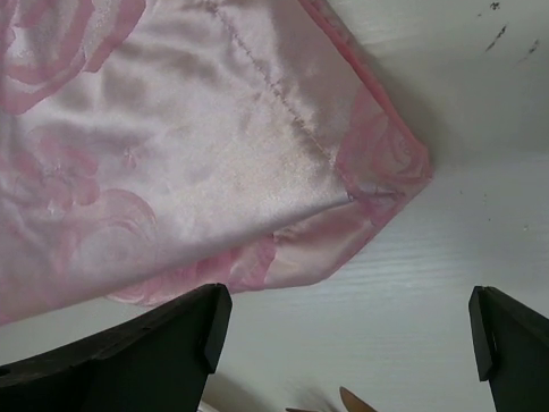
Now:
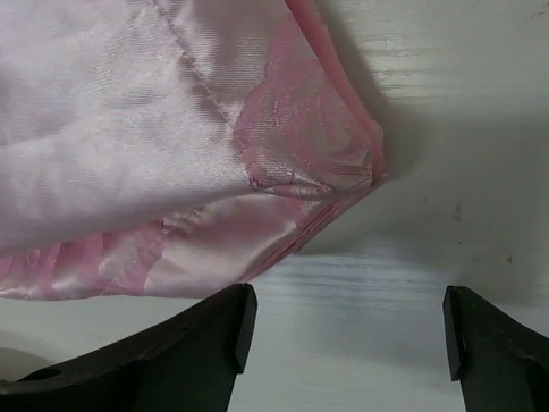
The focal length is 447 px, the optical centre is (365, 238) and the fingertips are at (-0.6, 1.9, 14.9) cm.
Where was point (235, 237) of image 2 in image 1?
[328, 237]
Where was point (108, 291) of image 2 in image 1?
[236, 289]
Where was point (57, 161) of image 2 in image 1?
[206, 199]
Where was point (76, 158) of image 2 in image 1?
[224, 195]
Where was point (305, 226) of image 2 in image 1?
[377, 222]
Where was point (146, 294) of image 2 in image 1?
[265, 288]
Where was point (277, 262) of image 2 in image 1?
[358, 251]
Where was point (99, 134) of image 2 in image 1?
[236, 177]
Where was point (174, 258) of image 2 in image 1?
[284, 258]
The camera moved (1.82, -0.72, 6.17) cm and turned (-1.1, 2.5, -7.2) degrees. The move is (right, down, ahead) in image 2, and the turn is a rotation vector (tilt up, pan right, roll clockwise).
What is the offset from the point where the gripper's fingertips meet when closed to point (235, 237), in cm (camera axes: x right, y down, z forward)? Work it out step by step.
Match in image 1: (328, 237)
Lens distortion: small
With the camera's turn undone = (328, 237) rotated by (1.1, -2.5, 7.2) degrees = (309, 223)
Shift in x = 309 - 235 = 74 px
Pixels from centre = 309 - 365 = -56 px
Depth = (focal length × move right - pixels from centre × move ahead) / shift = (447 × 1.82 - (-56) × 6.17) / 74 = (813.54 - (-345.52)) / 74 = 1159.06 / 74 = 15.7 cm
Right of the camera = (x - centre x) × depth / focal length = (235 - 365) × 15.7 / 447 = -4.6 cm
Down from the camera = (y - centre y) × depth / focal length = (237 - 238) × 15.7 / 447 = 0.0 cm
Offset = (right, down, depth) - fingertips = (-4.6, 0.0, 15.7) - (-0.6, 1.9, 14.9) = (-4.0, -1.9, 0.8) cm
Between the fingers? no
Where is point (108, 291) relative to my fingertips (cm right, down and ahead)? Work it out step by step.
Match in image 1: (236, 289)
Lens distortion: small
With the camera's turn undone = (236, 289) rotated by (1.1, -2.5, 7.2) degrees = (210, 263)
Shift in x = 210 - 108 = 102 px
Pixels from centre = 210 - 365 = -155 px
Depth = (focal length × move right - pixels from centre × move ahead) / shift = (447 × 1.82 - (-155) × 6.17) / 102 = (813.54 - (-956.35)) / 102 = 1769.89 / 102 = 17.4 cm
Right of the camera = (x - centre x) × depth / focal length = (108 - 365) × 17.4 / 447 = -10.0 cm
Down from the camera = (y - centre y) × depth / focal length = (291 - 238) × 17.4 / 447 = 2.1 cm
Offset = (right, down, depth) - fingertips = (-10.0, 2.1, 17.4) - (-0.6, 1.9, 14.9) = (-9.4, 0.2, 2.5) cm
Between the fingers? no
